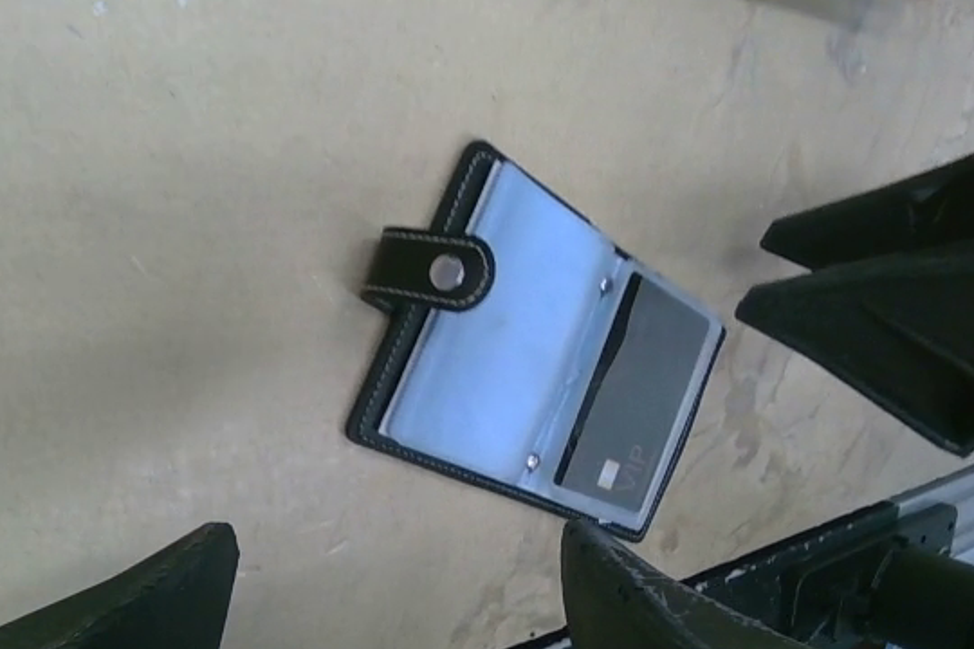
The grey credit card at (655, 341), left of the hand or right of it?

right

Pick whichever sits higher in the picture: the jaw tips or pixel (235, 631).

the jaw tips

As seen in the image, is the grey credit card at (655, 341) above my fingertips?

yes

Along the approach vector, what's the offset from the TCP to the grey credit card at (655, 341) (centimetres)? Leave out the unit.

12.8

